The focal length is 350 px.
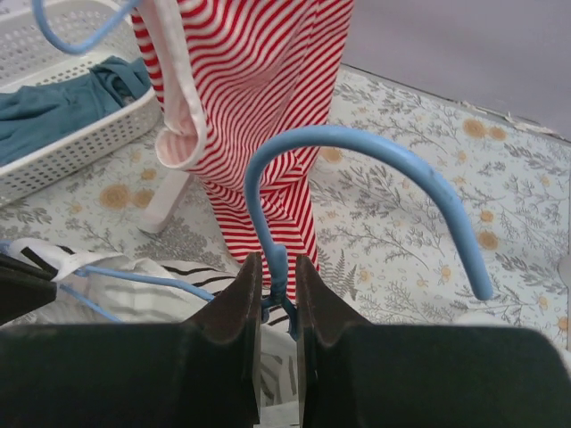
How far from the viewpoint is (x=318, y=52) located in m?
0.39

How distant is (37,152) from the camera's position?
0.41 meters

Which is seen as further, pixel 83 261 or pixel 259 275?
pixel 83 261

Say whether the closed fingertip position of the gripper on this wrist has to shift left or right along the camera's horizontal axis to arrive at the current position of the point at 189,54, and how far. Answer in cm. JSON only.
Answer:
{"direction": "left", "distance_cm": 5.6}

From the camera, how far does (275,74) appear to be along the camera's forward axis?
331 mm

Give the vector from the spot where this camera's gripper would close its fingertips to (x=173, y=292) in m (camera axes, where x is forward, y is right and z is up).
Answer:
(0.073, -0.070, -0.028)

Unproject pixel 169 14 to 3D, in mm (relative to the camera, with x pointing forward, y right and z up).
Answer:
(176, -59, 103)

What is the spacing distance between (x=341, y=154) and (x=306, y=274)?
452mm

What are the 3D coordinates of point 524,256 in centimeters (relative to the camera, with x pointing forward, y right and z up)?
(50.3, 34.6, -5.6)

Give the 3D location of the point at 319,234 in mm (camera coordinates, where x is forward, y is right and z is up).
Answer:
(490, 47, -22)

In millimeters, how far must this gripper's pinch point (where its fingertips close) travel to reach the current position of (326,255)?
335

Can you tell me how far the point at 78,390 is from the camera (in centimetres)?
3.0

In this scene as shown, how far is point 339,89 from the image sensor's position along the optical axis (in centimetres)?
59.7

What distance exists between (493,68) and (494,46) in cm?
4.0

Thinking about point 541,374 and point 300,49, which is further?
point 300,49

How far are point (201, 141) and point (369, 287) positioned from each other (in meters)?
0.32

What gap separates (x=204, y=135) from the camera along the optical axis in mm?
239

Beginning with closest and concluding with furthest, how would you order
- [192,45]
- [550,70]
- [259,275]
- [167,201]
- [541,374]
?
[541,374]
[259,275]
[192,45]
[167,201]
[550,70]

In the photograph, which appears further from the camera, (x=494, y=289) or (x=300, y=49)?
(x=494, y=289)

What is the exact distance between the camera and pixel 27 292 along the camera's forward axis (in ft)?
0.62

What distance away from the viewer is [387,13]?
0.54 meters

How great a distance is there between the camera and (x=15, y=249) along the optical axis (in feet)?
0.71

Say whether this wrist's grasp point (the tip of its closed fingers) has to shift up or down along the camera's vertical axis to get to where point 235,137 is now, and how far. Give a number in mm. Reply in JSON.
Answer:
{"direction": "up", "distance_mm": 87}

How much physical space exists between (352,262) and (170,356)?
0.46m

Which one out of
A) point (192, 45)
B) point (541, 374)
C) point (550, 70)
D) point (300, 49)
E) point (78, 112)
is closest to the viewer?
point (541, 374)

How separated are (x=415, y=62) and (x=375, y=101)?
10.0cm

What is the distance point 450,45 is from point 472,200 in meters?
0.25
